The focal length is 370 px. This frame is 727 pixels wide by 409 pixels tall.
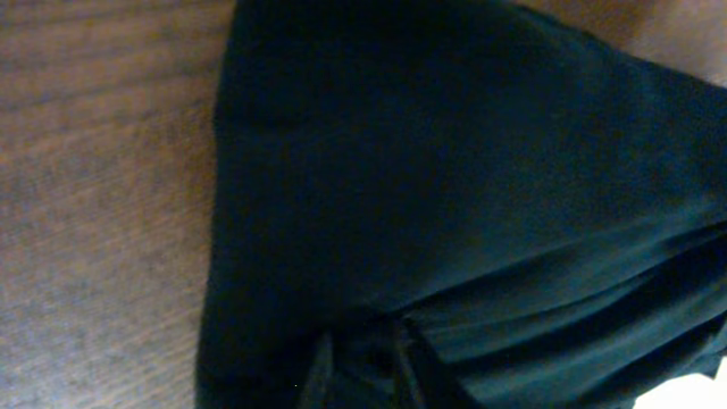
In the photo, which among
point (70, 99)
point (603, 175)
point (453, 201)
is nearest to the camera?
point (70, 99)

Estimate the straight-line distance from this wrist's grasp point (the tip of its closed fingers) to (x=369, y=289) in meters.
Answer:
0.017

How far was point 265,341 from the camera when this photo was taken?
10.0 centimetres

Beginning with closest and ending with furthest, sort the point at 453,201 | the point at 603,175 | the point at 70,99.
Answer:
the point at 70,99, the point at 453,201, the point at 603,175

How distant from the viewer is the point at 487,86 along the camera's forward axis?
0.113m

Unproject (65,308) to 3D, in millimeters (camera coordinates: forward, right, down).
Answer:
(83, -68, 23)

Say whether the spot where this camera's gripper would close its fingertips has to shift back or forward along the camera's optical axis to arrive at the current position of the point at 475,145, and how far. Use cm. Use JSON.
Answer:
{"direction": "forward", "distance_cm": 2.0}

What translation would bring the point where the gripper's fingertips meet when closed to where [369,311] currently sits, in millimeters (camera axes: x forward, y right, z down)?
(15, 3, -2)

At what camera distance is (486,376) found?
13.4 centimetres

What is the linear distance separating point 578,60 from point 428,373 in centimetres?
11.6

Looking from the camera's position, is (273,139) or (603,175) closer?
(273,139)

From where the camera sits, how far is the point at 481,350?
131 mm

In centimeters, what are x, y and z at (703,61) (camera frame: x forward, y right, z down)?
(15.7, 14.6, -6.2)

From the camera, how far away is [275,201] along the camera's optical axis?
0.095 metres

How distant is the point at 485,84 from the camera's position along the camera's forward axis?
0.112 metres

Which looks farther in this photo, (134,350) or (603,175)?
(603,175)

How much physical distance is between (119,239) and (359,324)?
0.067 m

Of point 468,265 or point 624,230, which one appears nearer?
point 468,265

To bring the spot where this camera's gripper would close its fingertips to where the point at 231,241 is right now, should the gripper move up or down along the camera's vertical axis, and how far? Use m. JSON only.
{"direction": "up", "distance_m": 0.025}

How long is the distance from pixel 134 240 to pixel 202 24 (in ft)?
0.172

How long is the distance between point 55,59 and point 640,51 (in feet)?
0.605

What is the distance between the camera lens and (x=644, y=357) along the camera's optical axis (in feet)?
0.574

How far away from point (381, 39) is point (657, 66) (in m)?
0.120

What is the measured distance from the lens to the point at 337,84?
9.6cm

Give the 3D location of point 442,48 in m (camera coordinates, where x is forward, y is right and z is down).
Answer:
(0.105, 0.022, -0.045)

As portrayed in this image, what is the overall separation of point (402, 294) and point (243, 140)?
0.064 m

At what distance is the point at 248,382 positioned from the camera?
0.328ft
